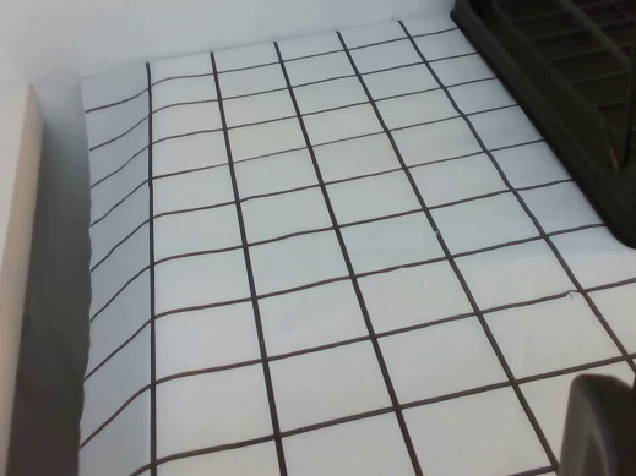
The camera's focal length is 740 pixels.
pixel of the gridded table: (311, 256)
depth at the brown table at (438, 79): not in frame
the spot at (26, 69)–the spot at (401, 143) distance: 28.1 cm
